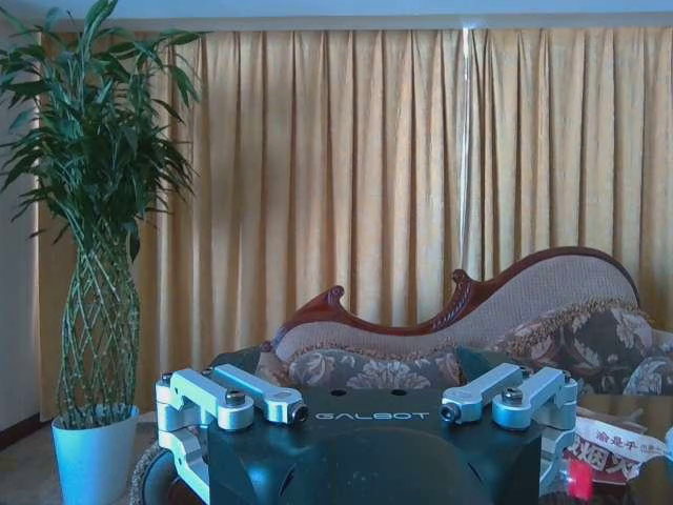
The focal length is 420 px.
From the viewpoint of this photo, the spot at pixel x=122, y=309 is 176 cm away.
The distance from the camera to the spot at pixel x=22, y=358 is 234 cm.
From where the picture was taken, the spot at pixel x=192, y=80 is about 241 cm away.
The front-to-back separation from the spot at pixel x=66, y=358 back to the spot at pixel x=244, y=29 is 74 cm.
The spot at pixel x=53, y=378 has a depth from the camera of 239 cm.
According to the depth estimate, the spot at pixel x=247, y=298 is 247 cm from the camera.
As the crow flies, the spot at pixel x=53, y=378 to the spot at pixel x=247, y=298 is 121 cm.
